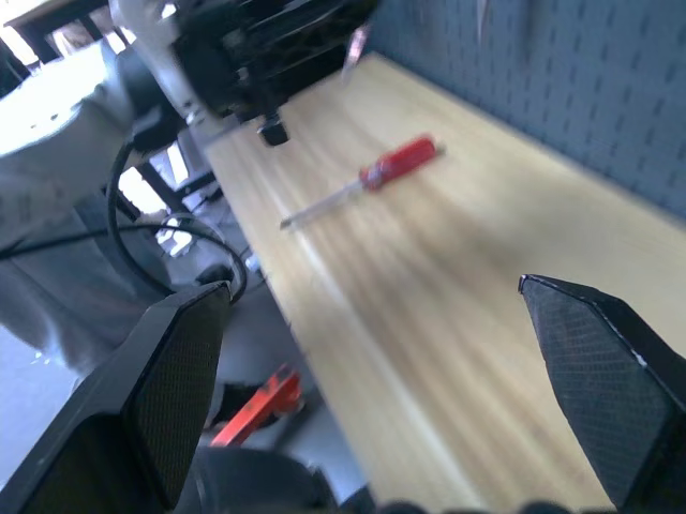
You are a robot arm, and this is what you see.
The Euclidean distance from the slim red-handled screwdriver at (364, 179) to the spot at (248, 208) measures 14 cm.
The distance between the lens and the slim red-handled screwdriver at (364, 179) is 44 cm.
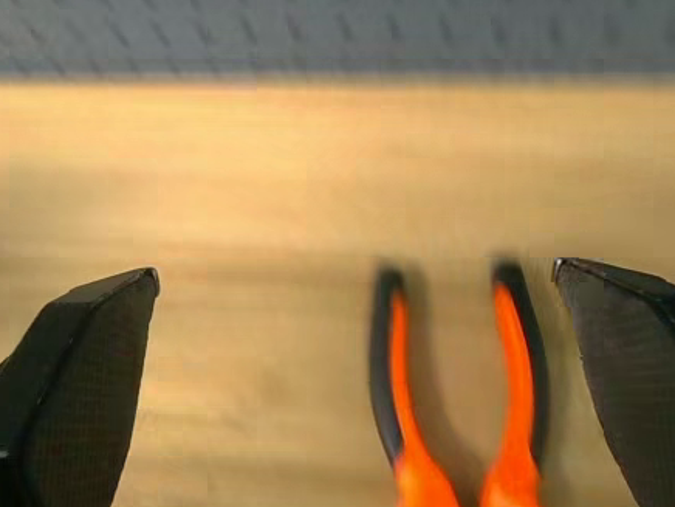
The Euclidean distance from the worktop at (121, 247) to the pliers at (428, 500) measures 18 cm.
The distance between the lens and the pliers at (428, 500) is 20 cm.
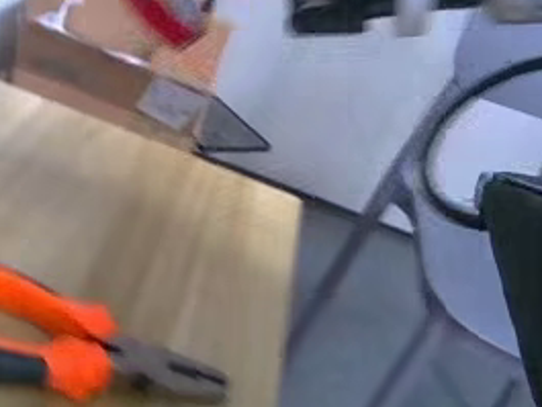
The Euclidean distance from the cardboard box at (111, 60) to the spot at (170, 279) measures 66 cm.
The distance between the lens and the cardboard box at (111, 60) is 103 cm.
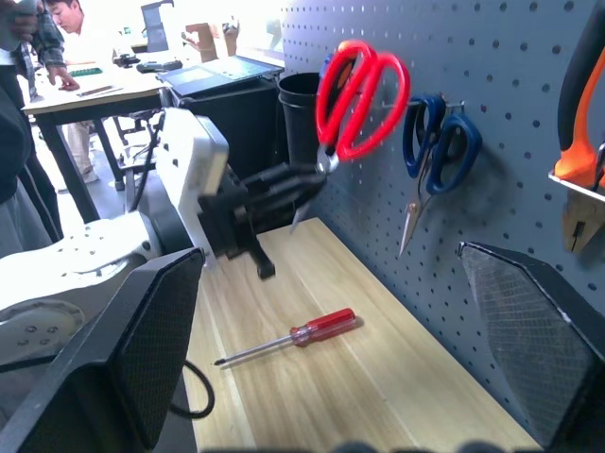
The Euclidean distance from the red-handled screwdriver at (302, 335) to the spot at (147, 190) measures 27 cm.
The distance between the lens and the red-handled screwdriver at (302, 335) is 45 cm.
